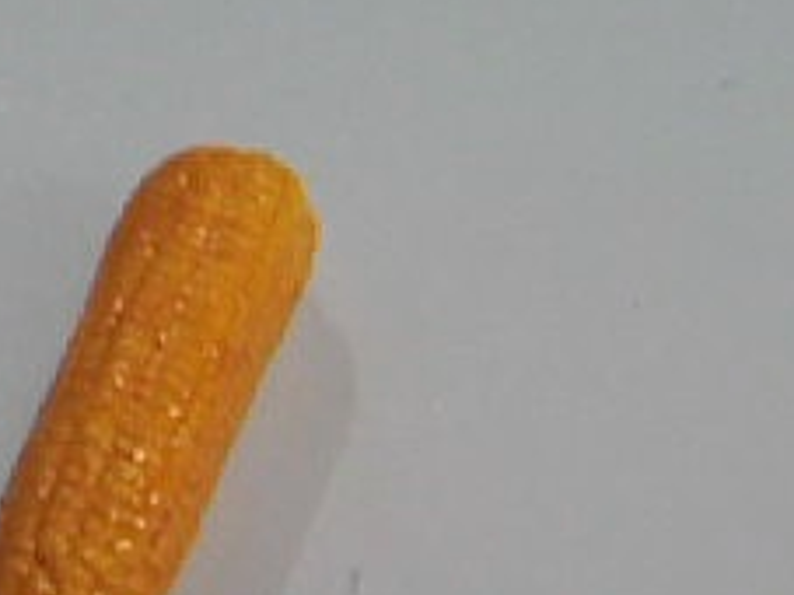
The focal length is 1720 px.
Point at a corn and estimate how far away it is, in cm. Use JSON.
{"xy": [204, 267], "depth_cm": 37.1}
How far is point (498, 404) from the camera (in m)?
0.415
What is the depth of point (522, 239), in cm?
44.4
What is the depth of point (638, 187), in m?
0.459
